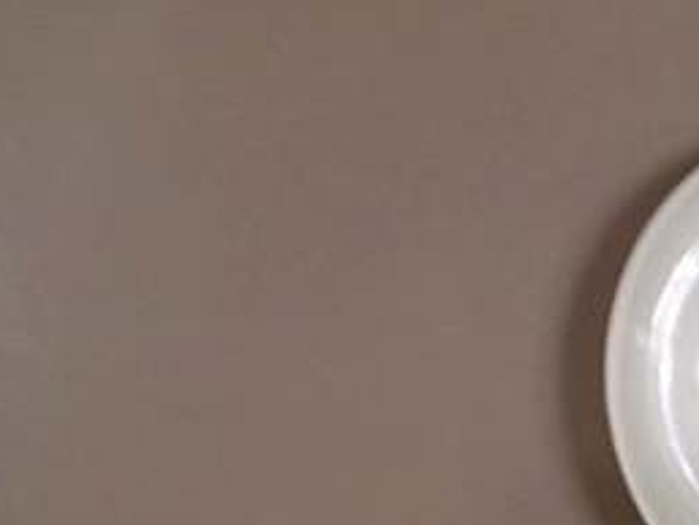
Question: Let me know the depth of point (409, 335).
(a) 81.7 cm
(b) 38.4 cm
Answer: (b)

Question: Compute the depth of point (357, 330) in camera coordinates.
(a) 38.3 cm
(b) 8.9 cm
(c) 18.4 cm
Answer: (a)

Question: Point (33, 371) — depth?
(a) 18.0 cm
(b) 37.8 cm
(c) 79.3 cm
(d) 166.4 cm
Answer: (b)

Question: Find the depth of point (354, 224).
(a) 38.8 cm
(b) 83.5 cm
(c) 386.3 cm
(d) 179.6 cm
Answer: (a)

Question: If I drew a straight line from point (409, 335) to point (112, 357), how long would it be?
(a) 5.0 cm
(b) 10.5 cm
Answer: (b)

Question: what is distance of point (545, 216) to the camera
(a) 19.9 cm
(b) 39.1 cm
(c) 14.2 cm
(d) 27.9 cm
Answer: (b)

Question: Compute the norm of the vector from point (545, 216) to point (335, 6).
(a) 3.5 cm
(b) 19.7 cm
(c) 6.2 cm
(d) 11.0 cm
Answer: (d)

